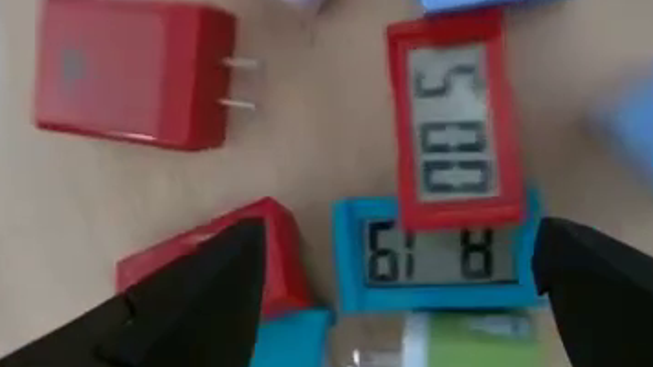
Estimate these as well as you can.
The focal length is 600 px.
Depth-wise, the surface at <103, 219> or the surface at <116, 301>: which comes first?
The surface at <116, 301> is closer to the camera.
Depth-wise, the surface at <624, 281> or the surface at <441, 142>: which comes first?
The surface at <624, 281> is closer to the camera.
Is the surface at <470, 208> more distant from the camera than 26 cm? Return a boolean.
false
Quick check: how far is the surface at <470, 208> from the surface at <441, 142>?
Best guess: 2.0 cm.
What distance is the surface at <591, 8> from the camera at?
About 17.0 cm.
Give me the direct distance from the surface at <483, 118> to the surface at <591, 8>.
That's roughly 5.0 cm.
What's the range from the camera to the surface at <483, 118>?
It's 16.1 cm away.
